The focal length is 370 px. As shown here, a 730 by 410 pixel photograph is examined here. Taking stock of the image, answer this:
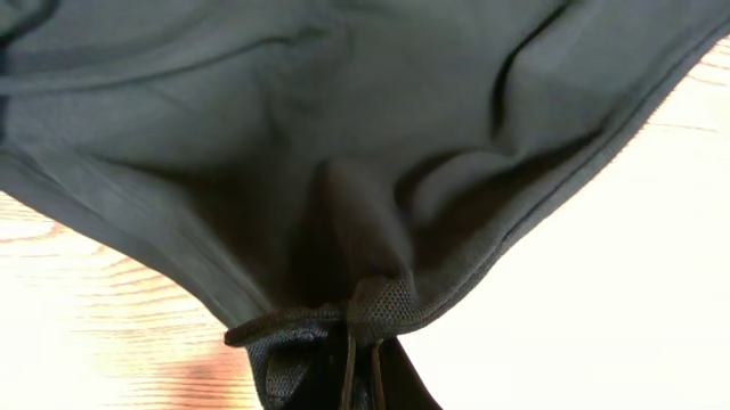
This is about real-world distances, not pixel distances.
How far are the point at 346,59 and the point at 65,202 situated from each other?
0.194 m

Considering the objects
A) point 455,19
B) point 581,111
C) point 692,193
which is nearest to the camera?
point 455,19

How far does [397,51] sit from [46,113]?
0.208 meters

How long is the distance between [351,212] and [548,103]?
142 mm

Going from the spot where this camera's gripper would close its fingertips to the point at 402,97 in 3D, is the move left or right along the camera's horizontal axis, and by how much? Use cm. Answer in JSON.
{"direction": "right", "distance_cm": 2.3}

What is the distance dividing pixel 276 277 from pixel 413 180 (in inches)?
4.31

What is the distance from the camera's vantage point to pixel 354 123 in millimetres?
231

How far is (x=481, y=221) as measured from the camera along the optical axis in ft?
0.793

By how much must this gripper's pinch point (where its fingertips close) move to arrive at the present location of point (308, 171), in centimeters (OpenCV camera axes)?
(-3.6, -5.6, 14.2)

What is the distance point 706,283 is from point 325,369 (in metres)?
0.352

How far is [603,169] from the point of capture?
0.248 meters

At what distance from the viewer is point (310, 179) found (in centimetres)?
23.7

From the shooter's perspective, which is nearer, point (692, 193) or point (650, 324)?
point (692, 193)

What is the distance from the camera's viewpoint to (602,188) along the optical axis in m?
0.255

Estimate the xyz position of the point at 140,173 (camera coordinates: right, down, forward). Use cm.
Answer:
(-13.9, -2.0, 22.6)

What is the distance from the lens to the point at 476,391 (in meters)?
0.303

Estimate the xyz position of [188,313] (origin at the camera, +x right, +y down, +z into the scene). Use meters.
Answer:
(-0.126, 0.076, 0.260)

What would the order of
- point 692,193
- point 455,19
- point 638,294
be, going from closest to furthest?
point 455,19, point 692,193, point 638,294

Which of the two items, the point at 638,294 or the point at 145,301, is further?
the point at 638,294

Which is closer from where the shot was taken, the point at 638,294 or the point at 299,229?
the point at 299,229

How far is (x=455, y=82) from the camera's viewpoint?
0.747 ft

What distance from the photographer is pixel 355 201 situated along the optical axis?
23.6 cm

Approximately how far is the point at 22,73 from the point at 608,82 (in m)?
0.345

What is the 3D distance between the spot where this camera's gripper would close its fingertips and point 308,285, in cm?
15.5

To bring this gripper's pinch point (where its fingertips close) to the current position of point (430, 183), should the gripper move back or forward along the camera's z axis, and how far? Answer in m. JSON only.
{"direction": "forward", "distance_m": 0.145}

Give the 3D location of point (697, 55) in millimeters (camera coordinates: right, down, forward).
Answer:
(204, -93, 226)

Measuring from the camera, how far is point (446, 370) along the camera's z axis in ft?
0.966
